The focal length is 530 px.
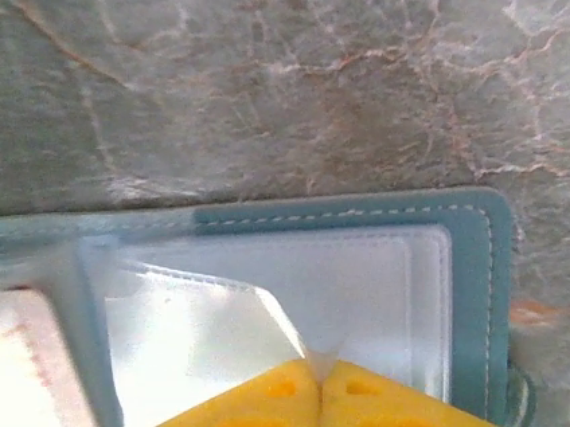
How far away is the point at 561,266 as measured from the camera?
0.098m

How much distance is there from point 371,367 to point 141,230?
0.054m

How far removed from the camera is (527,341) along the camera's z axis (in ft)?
0.350

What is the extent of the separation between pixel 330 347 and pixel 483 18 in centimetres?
6.8

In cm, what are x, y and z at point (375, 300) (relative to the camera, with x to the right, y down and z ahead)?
(1.8, 1.7, 10.3)

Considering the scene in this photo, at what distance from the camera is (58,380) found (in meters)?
0.114

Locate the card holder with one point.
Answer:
(479, 259)

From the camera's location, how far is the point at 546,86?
0.275 ft

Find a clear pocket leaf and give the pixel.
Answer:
(190,328)

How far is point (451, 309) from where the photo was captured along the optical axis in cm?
10.2

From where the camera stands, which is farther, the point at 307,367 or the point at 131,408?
the point at 131,408

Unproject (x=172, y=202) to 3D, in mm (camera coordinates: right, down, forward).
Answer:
(-21, -2, 103)

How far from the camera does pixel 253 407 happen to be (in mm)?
75

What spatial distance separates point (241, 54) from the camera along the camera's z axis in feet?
0.291

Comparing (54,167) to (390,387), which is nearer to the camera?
(390,387)

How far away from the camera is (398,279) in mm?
101

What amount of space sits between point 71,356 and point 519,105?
99 mm
